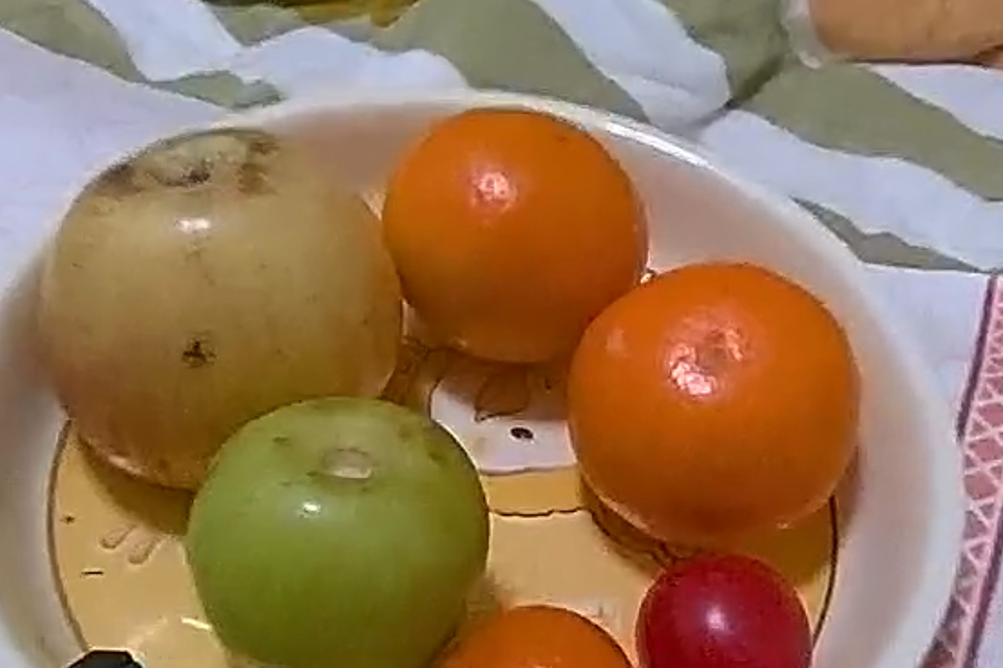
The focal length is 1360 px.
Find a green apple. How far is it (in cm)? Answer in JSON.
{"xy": [341, 547], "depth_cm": 21.1}
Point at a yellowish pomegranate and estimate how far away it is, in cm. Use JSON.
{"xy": [219, 303], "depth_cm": 23.5}
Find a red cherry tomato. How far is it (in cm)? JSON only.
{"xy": [726, 641], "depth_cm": 22.9}
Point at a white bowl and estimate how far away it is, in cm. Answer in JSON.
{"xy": [889, 393], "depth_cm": 27.4}
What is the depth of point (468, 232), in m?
0.28
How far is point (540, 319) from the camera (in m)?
0.28
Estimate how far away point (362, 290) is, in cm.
25.1
